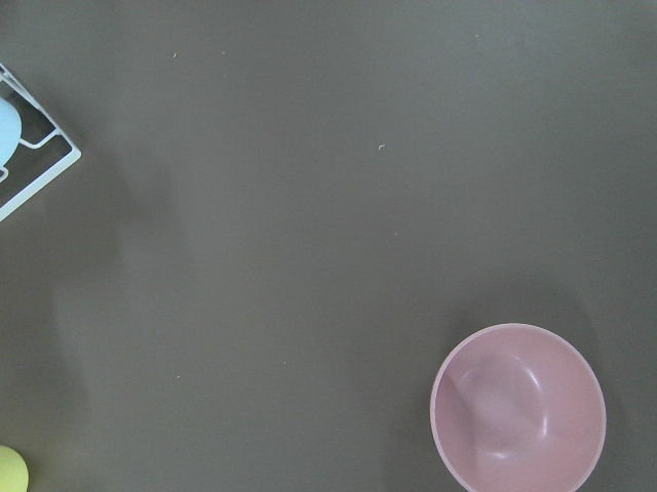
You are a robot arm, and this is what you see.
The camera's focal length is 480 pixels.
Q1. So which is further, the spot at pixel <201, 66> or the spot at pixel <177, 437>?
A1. The spot at pixel <201, 66>

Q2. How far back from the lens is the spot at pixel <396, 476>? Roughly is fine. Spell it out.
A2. Three hundred ninety-six millimetres

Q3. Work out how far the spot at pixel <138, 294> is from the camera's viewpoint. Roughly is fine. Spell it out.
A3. Four hundred eleven millimetres

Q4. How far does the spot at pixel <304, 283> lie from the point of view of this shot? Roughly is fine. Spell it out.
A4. Four hundred nineteen millimetres

